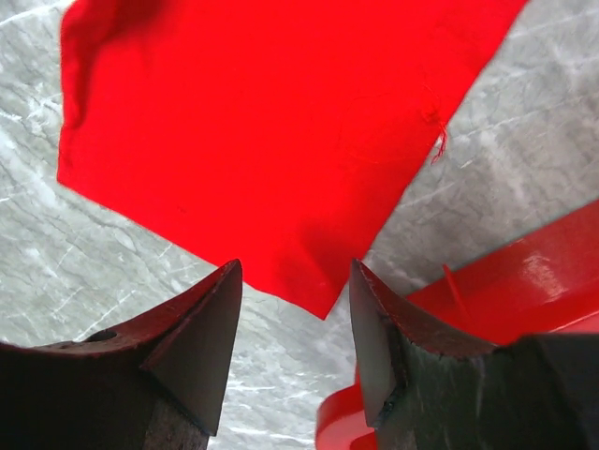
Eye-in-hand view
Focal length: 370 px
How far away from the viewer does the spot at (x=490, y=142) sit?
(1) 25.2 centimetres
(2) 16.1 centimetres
2
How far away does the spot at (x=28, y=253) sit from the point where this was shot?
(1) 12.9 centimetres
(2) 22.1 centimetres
2
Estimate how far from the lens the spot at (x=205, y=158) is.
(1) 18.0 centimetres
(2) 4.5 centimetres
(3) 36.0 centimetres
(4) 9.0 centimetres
1
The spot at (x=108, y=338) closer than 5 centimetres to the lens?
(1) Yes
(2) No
2
